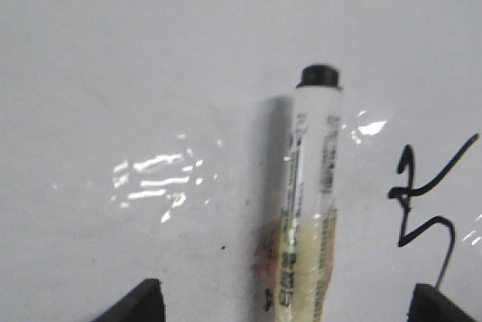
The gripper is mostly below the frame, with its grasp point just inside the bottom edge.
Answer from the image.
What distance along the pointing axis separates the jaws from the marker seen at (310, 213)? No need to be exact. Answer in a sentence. Ignoring sideways offset, the marker seen at (310, 213) is ahead of the fingertips along the gripper's pointing direction by 0.04 meters.
